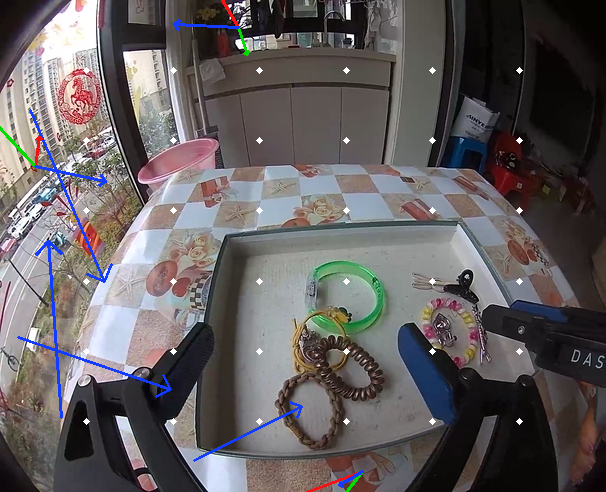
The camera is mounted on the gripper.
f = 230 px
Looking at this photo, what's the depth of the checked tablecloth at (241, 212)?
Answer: 330 millimeters
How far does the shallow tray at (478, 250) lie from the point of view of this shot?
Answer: 223 millimeters
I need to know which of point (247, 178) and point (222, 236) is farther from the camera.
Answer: point (247, 178)
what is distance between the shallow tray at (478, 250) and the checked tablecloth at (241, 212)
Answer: 323 millimeters
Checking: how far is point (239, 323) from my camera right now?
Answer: 209 millimeters
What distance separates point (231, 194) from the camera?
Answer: 362 millimeters
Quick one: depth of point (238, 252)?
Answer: 257 millimeters
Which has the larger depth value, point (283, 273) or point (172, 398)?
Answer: point (283, 273)
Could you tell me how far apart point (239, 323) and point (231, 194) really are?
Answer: 235 millimeters
